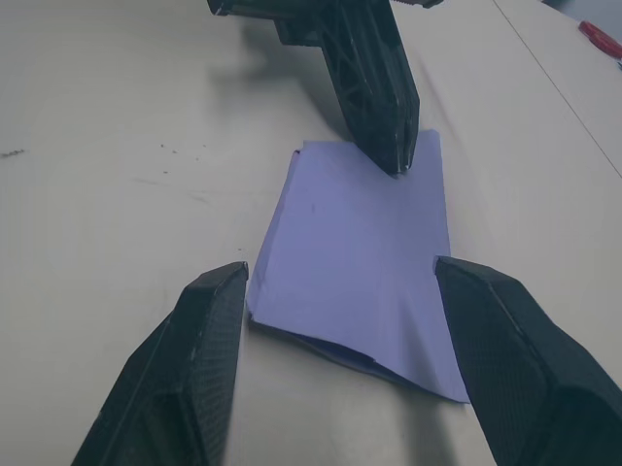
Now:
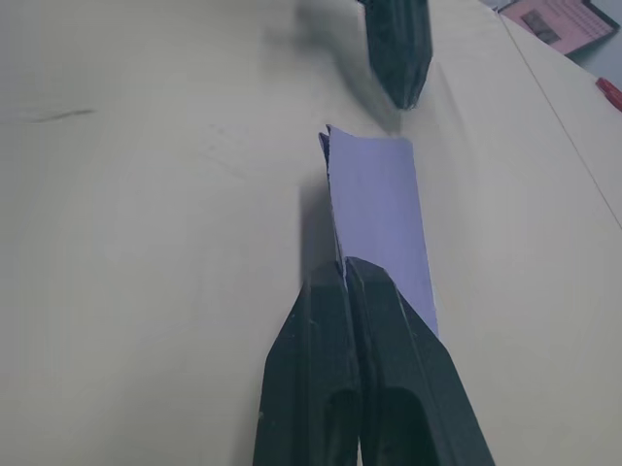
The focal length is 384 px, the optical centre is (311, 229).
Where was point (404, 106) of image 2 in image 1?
moved
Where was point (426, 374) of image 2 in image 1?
on the gripper
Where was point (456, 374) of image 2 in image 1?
on the gripper
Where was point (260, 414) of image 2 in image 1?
on the gripper
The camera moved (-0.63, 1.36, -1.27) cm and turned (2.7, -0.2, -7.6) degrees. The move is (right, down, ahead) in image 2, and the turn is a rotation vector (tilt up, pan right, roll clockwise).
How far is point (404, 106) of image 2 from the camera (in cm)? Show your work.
Same point in image 1: it moved, so can't triangulate
Depth by eye ≈ 19.7 cm
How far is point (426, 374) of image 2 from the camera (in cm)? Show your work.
Same point in image 1: it moves with the camera, so can't triangulate
Depth by eye ≈ 6.1 cm
